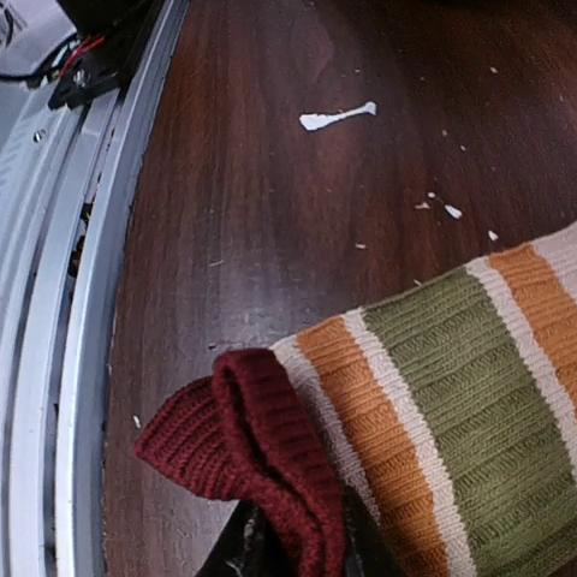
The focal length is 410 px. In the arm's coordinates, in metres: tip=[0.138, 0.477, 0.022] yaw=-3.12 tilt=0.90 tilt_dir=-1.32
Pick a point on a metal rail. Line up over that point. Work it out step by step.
Metal rail: pixel (61, 314)
Spot straight below the gripper: (300, 505)
Gap right in the picture ≈ -0.106 m
Gap up in the picture ≈ 0.067 m
Picture right, in the arm's axes = (cos(yaw), sin(yaw)) = (cos(-3.12), sin(-3.12)) = (-1.000, -0.022)
Picture up, in the arm's axes = (-sin(yaw), cos(yaw)) = (0.022, -1.000)
Move = gap right × picture right + gap up × picture up = -0.106 × (-1.000, -0.022) + 0.067 × (0.022, -1.000) = (0.107, -0.065) m
New position = tip + move = (0.138, 0.477) + (0.107, -0.065) = (0.245, 0.412) m
Distance to move = √(0.107² + (-0.065)²) = 0.125 m
Lined up before moving (within 0.02 m)? 0.125 ≥ 0.02, so no
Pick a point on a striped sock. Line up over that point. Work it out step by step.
Striped sock: pixel (506, 397)
Spot straight below the gripper: (300, 505)
Gap right in the picture ≈ 0.054 m
Gap up in the picture ≈ 0.023 m
Picture right, in the arm's axes = (cos(yaw), sin(yaw)) = (cos(-3.12), sin(-3.12)) = (-1.000, -0.022)
Picture up, in the arm's axes = (-sin(yaw), cos(yaw)) = (0.022, -1.000)
Move = gap right × picture right + gap up × picture up = 0.054 × (-1.000, -0.022) + 0.023 × (0.022, -1.000) = (-0.053, -0.024) m
New position = tip + move = (0.138, 0.477) + (-0.053, -0.024) = (0.085, 0.453) m
Distance to move = √((-0.053)² + (-0.024)²) = 0.058 m
Lined up before moving (within 0.02 m)? 0.058 ≥ 0.02, so no
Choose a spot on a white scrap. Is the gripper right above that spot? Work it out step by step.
White scrap: pixel (337, 117)
Spot straight below the gripper: (300, 505)
Gap right in the picture ≈ 0.016 m
Gap up in the picture ≈ 0.140 m
Picture right, in the arm's axes = (cos(yaw), sin(yaw)) = (cos(-3.12), sin(-3.12)) = (-1.000, -0.022)
Picture up, in the arm's axes = (-sin(yaw), cos(yaw)) = (0.022, -1.000)
Move = gap right × picture right + gap up × picture up = 0.016 × (-1.000, -0.022) + 0.140 × (0.022, -1.000) = (-0.013, -0.140) m
New position = tip + move = (0.138, 0.477) + (-0.013, -0.140) = (0.125, 0.337) m
Distance to move = √((-0.013)² + (-0.140)²) = 0.141 m
Lined up (within 0.02 m)? 0.141 ≥ 0.02, so no
